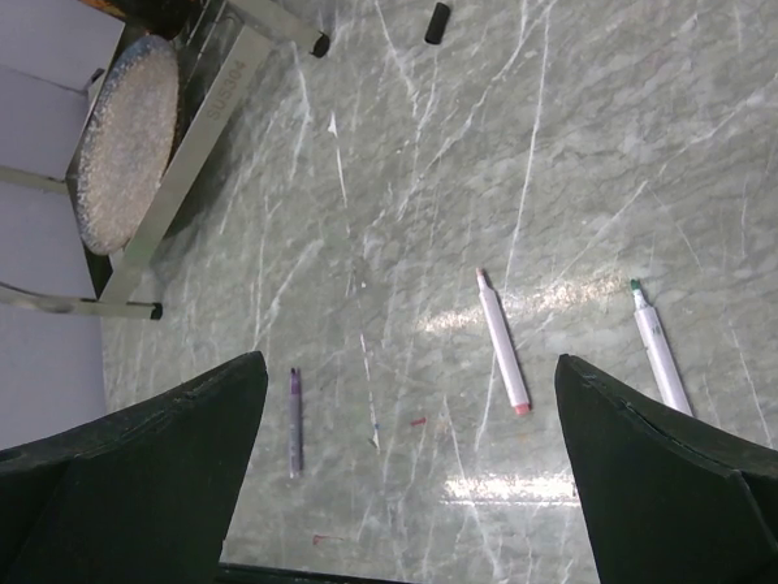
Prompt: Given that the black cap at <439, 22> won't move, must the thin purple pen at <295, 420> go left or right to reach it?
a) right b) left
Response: a

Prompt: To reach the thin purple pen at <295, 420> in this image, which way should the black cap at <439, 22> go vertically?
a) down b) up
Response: a

